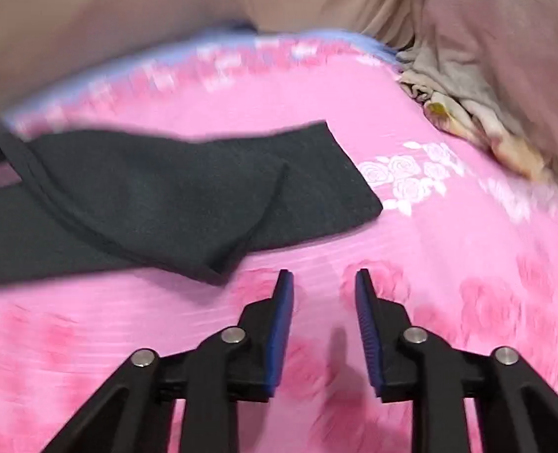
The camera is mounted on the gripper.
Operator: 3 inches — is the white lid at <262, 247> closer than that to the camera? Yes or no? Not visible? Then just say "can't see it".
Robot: can't see it
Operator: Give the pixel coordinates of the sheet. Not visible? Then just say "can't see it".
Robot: <473, 248>
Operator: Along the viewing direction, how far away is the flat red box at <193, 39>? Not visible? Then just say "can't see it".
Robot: can't see it
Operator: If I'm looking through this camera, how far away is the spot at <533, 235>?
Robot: 8.1 inches
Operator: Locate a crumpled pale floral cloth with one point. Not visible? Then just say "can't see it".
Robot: <522, 49>
